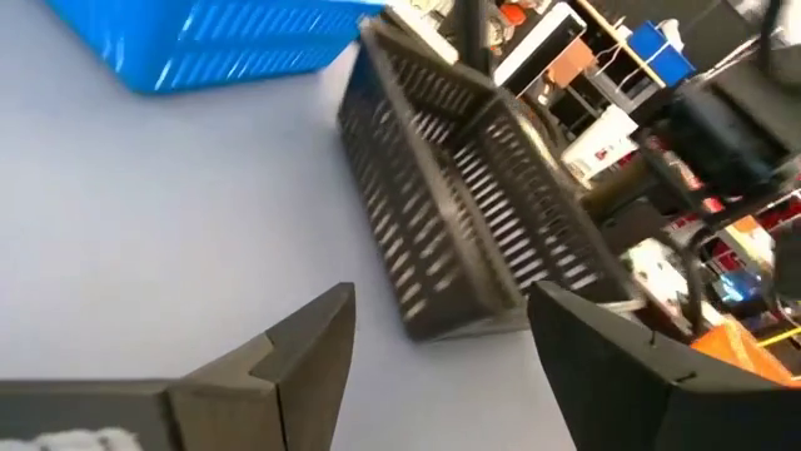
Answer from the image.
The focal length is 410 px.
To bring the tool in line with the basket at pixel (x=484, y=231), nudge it right.
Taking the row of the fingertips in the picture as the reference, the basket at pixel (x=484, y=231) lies above it.
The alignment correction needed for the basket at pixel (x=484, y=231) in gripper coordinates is 4.0 centimeters to the right and 3.4 centimeters down.
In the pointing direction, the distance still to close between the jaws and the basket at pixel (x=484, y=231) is 13.8 centimeters.
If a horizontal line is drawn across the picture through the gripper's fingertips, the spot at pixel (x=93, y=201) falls above it.
